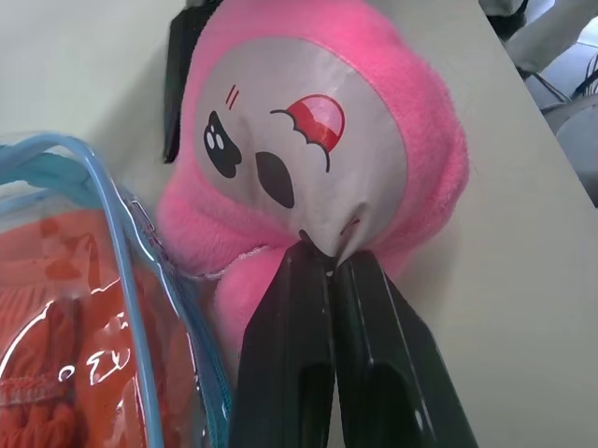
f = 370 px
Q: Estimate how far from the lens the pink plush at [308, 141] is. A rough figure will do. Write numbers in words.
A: Three inches
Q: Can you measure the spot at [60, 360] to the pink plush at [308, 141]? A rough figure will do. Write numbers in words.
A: Five inches
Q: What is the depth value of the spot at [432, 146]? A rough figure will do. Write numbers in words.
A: Three inches
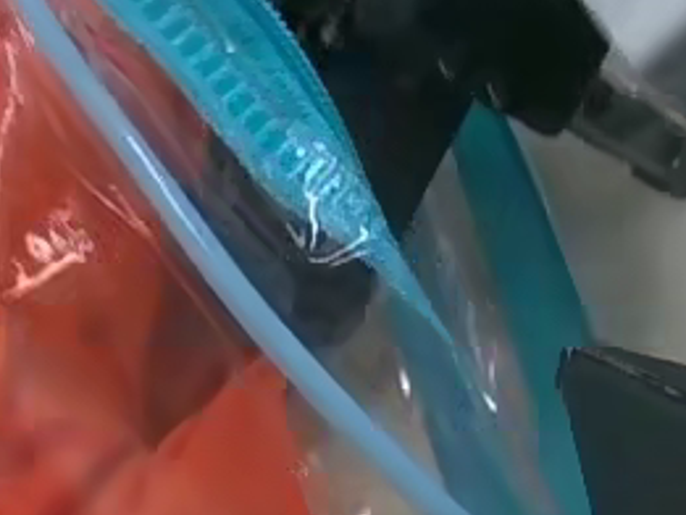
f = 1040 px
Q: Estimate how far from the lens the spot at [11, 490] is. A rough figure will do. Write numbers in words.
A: Six inches
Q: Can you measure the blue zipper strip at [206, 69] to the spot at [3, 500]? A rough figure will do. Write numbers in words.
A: Three inches
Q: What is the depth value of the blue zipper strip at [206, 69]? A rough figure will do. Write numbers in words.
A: Five inches
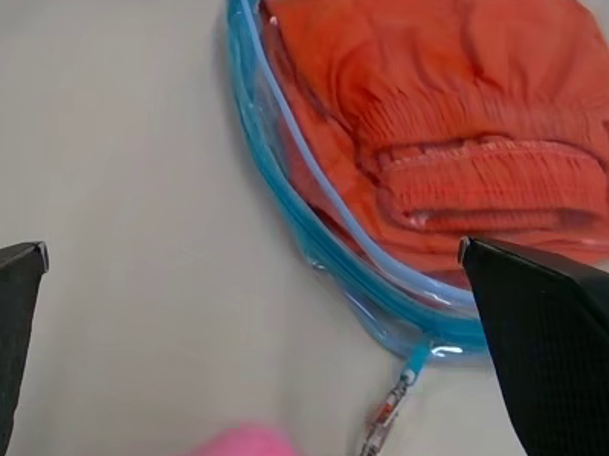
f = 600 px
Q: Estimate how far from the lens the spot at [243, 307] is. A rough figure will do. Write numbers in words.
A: Nine inches
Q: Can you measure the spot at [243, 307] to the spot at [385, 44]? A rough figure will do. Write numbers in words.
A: Six inches
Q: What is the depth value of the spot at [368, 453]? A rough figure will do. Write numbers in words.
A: Eight inches
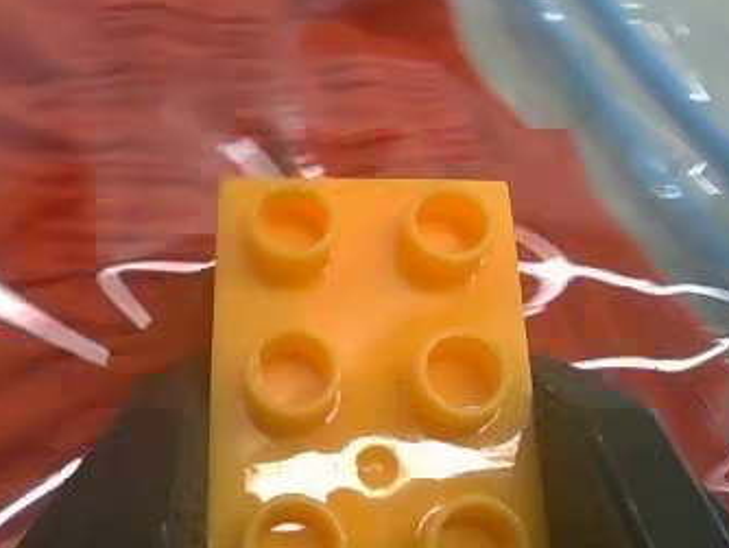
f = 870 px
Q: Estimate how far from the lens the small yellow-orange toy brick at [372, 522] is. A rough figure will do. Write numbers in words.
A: Three inches
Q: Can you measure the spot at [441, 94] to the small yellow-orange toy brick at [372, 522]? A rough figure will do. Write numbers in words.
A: Three inches
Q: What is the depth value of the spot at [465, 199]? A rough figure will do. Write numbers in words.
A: Four inches
